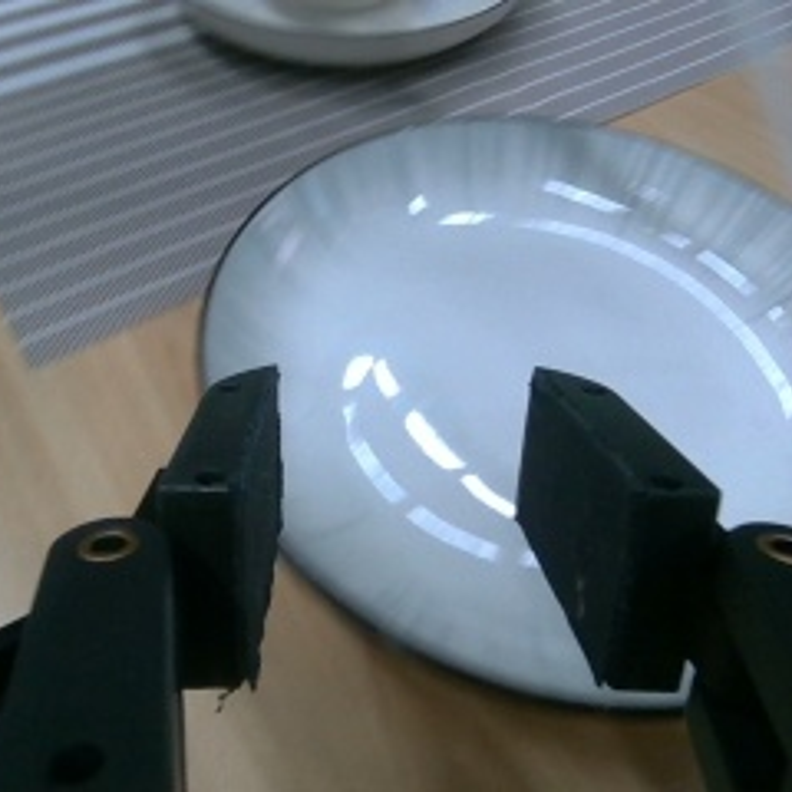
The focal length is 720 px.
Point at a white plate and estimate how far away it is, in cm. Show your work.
Pixel: (292, 41)
Endpoints: (212, 33), (476, 33)
Size in pixels = 476 - 212 = 264 px
Real size: about 11.0 cm
Depth = focal length * real size / size in pixels = 720 * 11.0 / 264 = 30.0 cm
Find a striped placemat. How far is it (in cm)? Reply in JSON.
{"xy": [113, 133], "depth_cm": 28.8}
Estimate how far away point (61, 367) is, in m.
0.22
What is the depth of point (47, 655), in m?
0.06
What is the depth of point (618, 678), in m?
0.07
